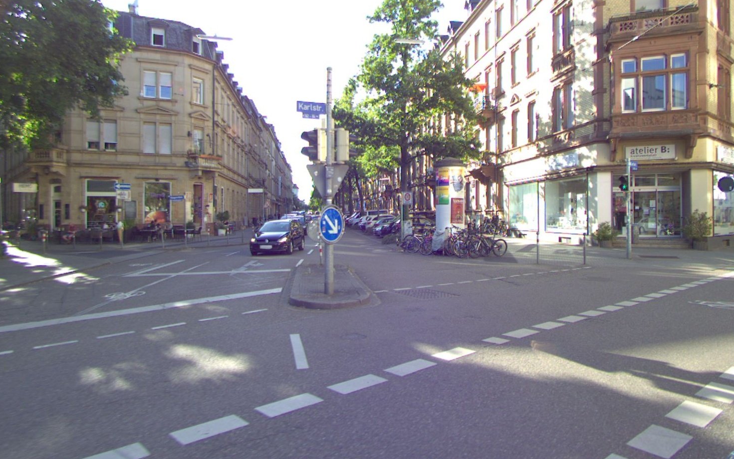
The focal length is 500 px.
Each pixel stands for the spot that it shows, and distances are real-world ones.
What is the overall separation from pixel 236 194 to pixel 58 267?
107 feet

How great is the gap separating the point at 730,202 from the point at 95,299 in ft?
88.3

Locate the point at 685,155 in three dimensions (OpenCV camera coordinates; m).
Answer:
(13.13, -2.96, 20.84)

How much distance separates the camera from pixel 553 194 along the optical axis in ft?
87.9

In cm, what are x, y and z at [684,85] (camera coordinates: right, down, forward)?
(1312, -577, 2077)

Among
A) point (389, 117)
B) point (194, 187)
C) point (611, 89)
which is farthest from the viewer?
point (194, 187)

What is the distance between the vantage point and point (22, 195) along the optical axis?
1462 inches

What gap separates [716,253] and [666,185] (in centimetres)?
455

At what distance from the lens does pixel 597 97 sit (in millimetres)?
22043

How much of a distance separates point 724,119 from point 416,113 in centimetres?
1434

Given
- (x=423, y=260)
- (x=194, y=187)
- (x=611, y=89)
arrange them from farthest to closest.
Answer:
(x=194, y=187), (x=611, y=89), (x=423, y=260)

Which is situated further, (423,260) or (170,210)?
(170,210)

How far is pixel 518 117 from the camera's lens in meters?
31.1

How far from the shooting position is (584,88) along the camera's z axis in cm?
2300

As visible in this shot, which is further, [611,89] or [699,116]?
[611,89]

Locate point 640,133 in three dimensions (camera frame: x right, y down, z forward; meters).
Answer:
(11.28, -3.81, 20.73)

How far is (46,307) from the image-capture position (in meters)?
8.72

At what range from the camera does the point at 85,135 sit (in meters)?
31.1

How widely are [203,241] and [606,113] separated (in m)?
22.6

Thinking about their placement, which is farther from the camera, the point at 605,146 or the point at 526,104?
the point at 526,104

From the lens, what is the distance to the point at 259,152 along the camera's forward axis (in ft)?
217

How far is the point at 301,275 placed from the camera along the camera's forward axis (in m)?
11.5

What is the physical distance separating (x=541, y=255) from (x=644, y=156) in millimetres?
7140
